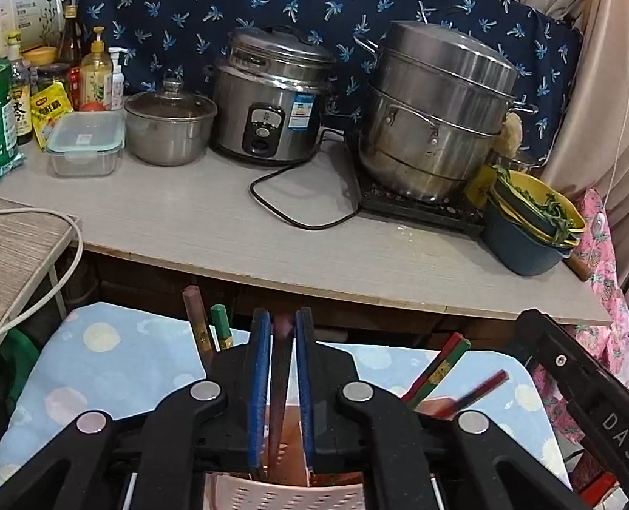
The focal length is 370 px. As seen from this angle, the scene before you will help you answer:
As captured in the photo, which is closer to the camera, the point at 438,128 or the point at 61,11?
the point at 438,128

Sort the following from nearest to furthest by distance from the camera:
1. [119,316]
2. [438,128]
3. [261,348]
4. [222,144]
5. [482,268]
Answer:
1. [261,348]
2. [119,316]
3. [438,128]
4. [482,268]
5. [222,144]

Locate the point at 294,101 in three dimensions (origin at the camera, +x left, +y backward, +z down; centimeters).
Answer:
(3.4, -66.1, -28.8)

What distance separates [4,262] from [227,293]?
0.331 metres

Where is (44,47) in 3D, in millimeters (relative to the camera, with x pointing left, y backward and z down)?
(666, -639, -506)

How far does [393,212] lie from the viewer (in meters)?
0.699

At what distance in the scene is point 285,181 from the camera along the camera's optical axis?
0.732 metres

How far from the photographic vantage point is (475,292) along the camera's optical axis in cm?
60.1

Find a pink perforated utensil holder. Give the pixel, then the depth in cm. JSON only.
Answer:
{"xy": [288, 501], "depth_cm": 22.5}

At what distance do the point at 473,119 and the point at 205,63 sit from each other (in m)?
0.690

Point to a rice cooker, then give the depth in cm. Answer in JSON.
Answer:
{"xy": [273, 100], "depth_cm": 64.9}

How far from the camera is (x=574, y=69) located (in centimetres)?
79.6

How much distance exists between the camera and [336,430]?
74mm

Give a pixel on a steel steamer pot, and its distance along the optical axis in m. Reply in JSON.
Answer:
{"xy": [436, 112], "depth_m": 0.586}

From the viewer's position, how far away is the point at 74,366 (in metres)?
0.350

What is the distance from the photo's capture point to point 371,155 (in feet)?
2.327

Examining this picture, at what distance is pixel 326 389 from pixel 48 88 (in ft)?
2.770

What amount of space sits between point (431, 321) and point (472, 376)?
0.921 ft

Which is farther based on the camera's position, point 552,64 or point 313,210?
point 552,64

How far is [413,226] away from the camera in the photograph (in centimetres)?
72.3

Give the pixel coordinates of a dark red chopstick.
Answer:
(282, 373)

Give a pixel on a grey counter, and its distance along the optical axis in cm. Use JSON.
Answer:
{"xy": [220, 216], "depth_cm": 58.8}
